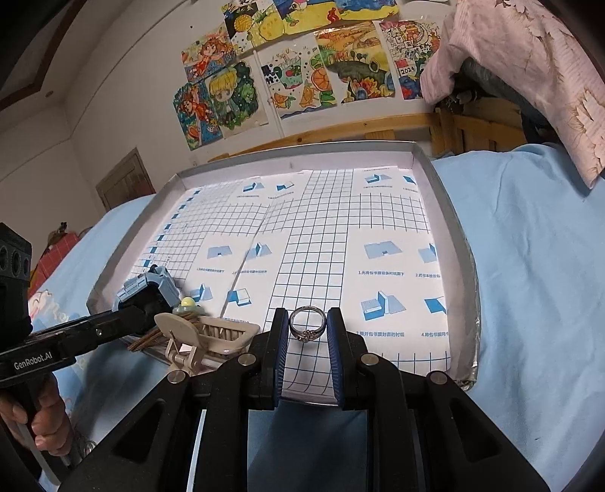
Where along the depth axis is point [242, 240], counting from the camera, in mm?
210 mm.
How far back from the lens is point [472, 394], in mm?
73 mm.
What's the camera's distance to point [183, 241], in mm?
232 mm.
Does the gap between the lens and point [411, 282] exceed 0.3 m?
Nope.
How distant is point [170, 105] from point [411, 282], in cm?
142.0 cm.
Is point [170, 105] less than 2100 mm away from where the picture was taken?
Yep.
